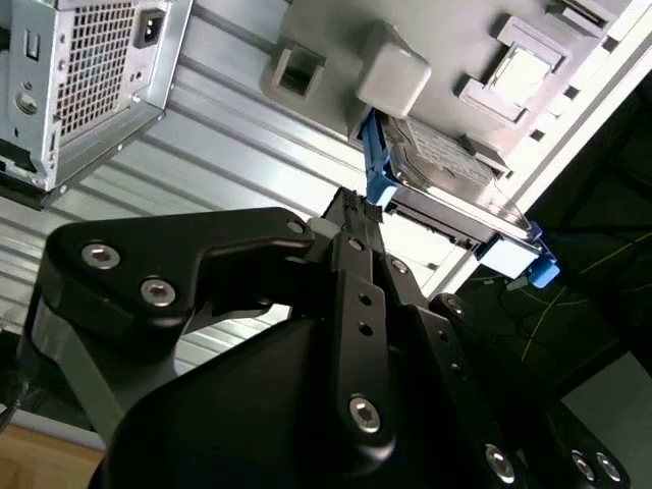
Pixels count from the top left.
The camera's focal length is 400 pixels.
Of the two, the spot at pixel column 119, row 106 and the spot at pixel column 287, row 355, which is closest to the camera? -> The spot at pixel column 287, row 355 is nearer.
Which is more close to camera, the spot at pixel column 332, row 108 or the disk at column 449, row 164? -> The disk at column 449, row 164 is nearer.
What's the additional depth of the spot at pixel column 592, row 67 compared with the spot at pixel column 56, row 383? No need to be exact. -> Something like 9 inches.
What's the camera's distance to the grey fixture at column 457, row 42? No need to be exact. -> 12 inches, roughly.
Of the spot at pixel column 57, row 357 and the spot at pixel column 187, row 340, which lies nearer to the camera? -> Going with the spot at pixel column 57, row 357.
